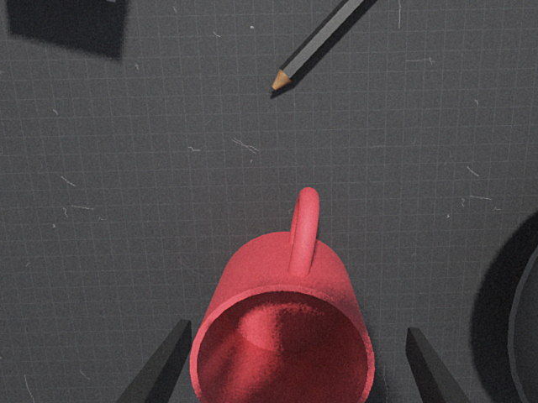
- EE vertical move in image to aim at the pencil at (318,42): Up.
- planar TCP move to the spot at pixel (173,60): 7 centimeters to the left and 10 centimeters up.
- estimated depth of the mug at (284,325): 25 centimeters.
